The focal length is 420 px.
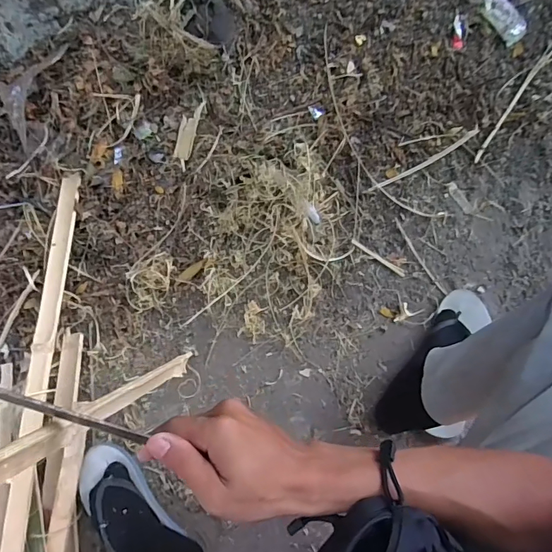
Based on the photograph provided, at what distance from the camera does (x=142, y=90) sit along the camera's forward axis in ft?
2.459

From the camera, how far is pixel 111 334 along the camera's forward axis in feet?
2.488

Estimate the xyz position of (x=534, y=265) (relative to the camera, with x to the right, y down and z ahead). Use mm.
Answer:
(485, -19, 790)

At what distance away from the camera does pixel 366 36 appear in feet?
2.739

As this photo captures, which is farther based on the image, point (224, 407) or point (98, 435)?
point (98, 435)

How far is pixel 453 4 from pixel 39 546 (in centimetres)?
122.6

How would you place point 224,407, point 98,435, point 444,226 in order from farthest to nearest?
1. point 444,226
2. point 98,435
3. point 224,407

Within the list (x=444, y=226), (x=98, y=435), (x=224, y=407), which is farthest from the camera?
(x=444, y=226)

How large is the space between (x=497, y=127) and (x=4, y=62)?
946 millimetres

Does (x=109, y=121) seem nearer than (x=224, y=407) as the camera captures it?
No

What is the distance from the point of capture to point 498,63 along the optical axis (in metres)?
0.876

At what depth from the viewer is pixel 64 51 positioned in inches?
29.58

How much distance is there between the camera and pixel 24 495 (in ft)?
2.055

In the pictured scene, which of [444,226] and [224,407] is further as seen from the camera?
[444,226]

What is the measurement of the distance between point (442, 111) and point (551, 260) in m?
0.358

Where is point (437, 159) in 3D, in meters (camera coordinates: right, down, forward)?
(0.324, -0.233, 0.845)

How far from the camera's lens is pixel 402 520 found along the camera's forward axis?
285 millimetres

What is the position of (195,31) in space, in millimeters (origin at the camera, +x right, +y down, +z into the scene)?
(-147, -448, 771)

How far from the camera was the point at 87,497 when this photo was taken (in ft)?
2.216

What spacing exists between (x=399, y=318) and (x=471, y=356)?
221mm

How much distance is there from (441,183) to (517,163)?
0.534 ft

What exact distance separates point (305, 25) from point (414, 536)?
2.813 feet

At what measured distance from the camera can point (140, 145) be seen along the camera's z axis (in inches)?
30.25
